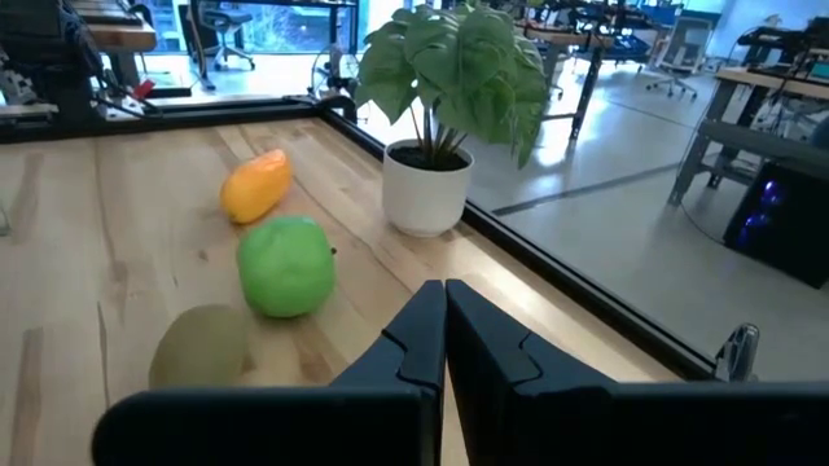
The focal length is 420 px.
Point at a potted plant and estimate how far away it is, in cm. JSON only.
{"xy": [450, 58], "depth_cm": 32.0}
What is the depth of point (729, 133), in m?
2.279
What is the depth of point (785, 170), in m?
2.066
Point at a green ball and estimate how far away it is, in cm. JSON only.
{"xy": [283, 254], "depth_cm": 29.9}
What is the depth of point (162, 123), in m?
0.652
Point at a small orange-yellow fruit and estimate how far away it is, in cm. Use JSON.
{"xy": [257, 183], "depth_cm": 44.2}
